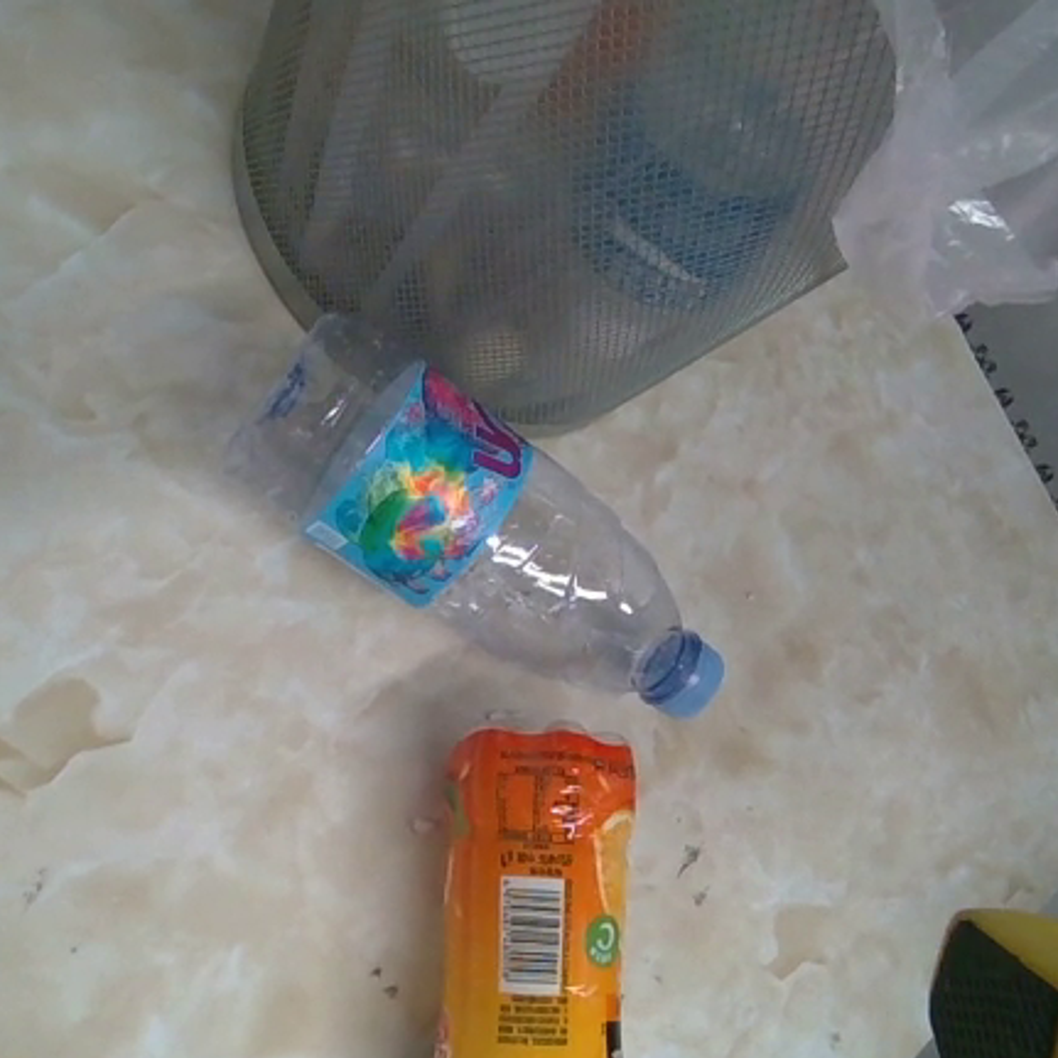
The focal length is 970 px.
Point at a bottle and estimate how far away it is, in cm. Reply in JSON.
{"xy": [391, 467], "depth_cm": 29.8}
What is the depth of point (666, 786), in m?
0.394
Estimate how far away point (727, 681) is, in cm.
42.6
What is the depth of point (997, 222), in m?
0.234
